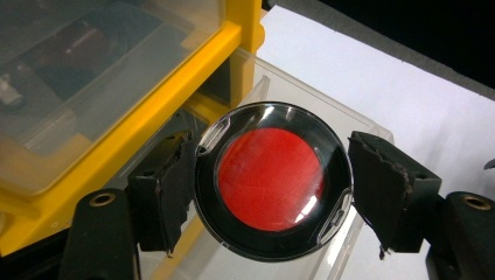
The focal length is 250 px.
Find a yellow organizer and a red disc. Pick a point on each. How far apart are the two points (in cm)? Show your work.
Yellow organizer: pixel (36, 212), depth ≈ 8.4 cm
Red disc: pixel (270, 174), depth ≈ 8.6 cm
Gap across the image ≈ 7.9 cm
Depth gap = 8.6 − 8.4 = 0.2 cm
Distance = √(gap across the image² + depth gap²) = √(7.9² + 0.2²) = 7.9 cm
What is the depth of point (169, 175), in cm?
7.2
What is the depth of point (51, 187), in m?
0.089
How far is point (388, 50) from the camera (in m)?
1.231
